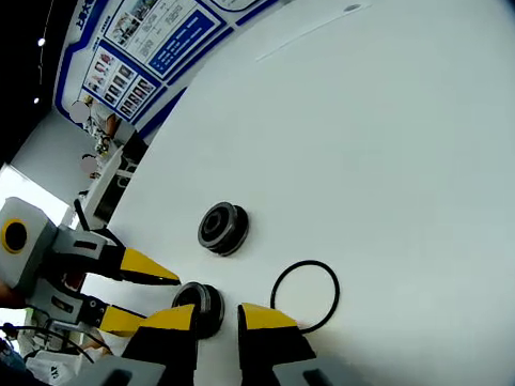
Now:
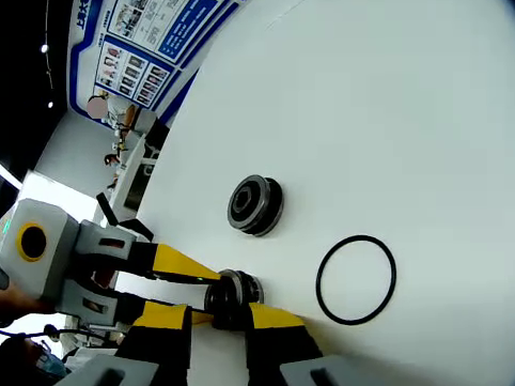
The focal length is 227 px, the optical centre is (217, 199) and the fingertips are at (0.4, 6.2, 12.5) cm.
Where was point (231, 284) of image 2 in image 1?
[197, 296]
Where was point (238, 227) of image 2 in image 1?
[207, 246]
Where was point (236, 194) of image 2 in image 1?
[207, 217]
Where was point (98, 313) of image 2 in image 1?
[64, 312]
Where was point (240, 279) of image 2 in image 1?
[206, 291]
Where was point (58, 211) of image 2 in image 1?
[39, 212]
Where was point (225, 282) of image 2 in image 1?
[192, 295]
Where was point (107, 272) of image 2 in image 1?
[77, 274]
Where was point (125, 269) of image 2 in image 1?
[95, 271]
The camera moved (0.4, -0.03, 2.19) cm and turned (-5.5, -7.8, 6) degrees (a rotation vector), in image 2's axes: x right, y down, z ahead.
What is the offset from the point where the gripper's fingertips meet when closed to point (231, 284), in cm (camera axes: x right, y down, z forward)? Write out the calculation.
Same point in image 1: (197, 296)
Lens distortion: too large to triangulate
Estimated depth ~ 13.6 cm
Right of the camera ~ 0.8 cm
Down from the camera ~ 5.4 cm
Offset = (right, down, depth) - fingertips = (0.8, 5.4, 13.6) - (0.4, 6.2, 12.5) = (0.4, -0.8, 1.1) cm
Between the fingers? maybe
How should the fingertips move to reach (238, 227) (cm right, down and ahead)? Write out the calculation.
Same point in image 1: (207, 246)
Lens distortion: small
Without the rotation = (207, 246) rotated by (5.5, 7.8, -6) degrees = (242, 223)
Parallax in x = 242 - 238 = 4 px, too small to triangulate
Estimated depth ~ 15.6 cm
Right of the camera = (x - centre x) * depth / focal length = (238 - 217) * 15.6 / 227 = 1.4 cm
Down from the camera = (y - centre y) * depth / focal length = (227 - 199) * 15.6 / 227 = 1.9 cm
Offset = (right, down, depth) - fingertips = (1.4, 1.9, 15.6) - (0.4, 6.2, 12.5) = (1.0, -4.3, 3.1) cm
Between the fingers? no
